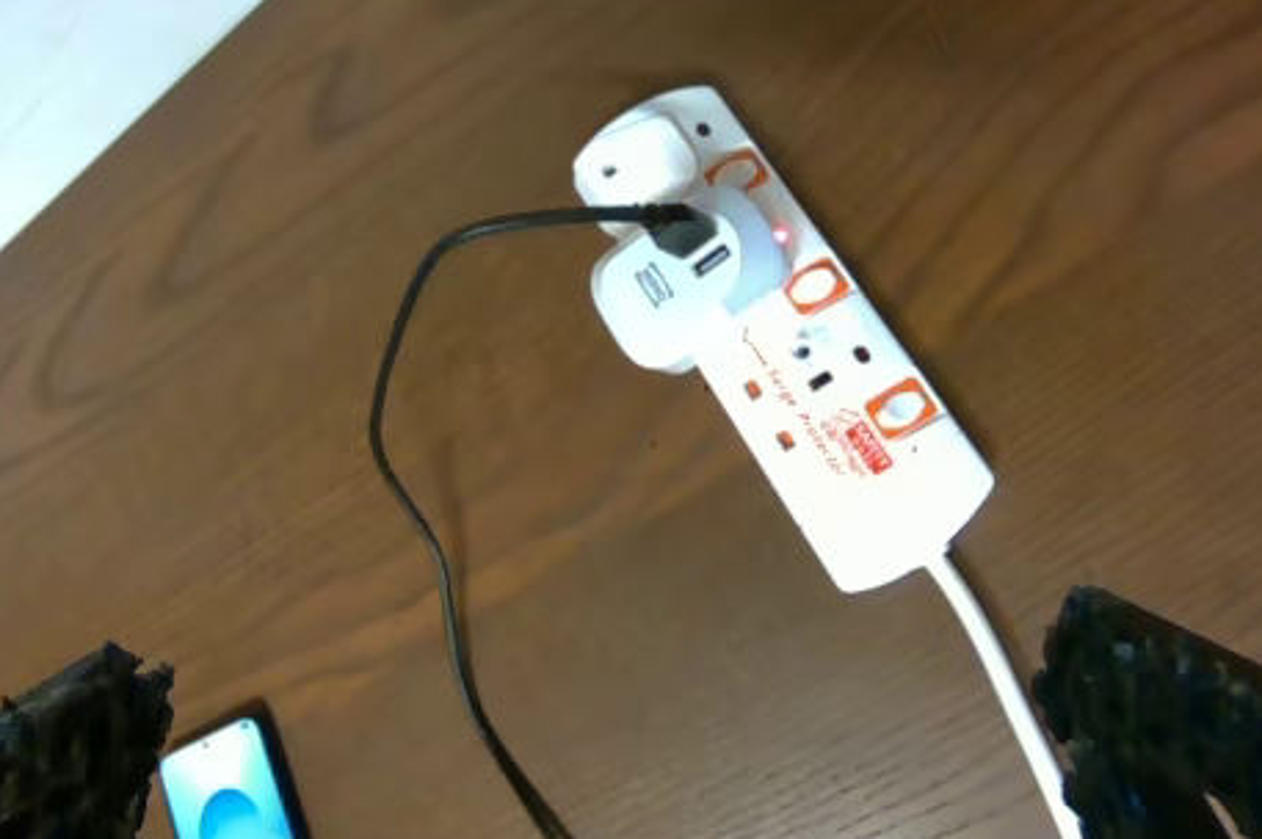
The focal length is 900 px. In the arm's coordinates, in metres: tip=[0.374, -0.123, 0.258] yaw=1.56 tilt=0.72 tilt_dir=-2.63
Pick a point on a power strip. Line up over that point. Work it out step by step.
Power strip: pixel (727, 293)
Going straight down, the gripper lands at: (845, 582)
Error right in the image ≈ -0.030 m
Error up in the image ≈ 0.099 m
Image right, in the arm's axes = (cos(yaw), sin(yaw)) = (cos(1.56), sin(1.56)) = (0.011, 1.000)
Image up, in the arm's axes = (-sin(yaw), cos(yaw)) = (-1.000, 0.011)
Move = error right × image right + error up × image up = -0.030 × (0.011, 1.000) + 0.099 × (-1.000, 0.011) = (-0.099, -0.029) m
Target = tip + move = (0.374, -0.123) + (-0.099, -0.029) = (0.275, -0.152) m
Length of the move = √((-0.099)² + (-0.029)²) = 0.103 m
Lined up already (within 0.02 m)? 0.103 ≥ 0.02, so no
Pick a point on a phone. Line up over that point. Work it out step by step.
Phone: pixel (225, 771)
Going straight down, the gripper lands at: (845, 582)
Error right in the image ≈ -0.299 m
Error up in the image ≈ -0.100 m
Image right, in the arm's axes = (cos(yaw), sin(yaw)) = (cos(1.56), sin(1.56)) = (0.011, 1.000)
Image up, in the arm's axes = (-sin(yaw), cos(yaw)) = (-1.000, 0.011)
Move = error right × image right + error up × image up = -0.299 × (0.011, 1.000) + (-0.100) × (-1.000, 0.011) = (0.097, -0.300) m
Target = tip + move = (0.374, -0.123) + (0.097, -0.300) = (0.471, -0.423) m
Length of the move = √(0.097² + (-0.300)²) = 0.315 m
Lined up already (within 0.02 m)? 0.315 ≥ 0.02, so no
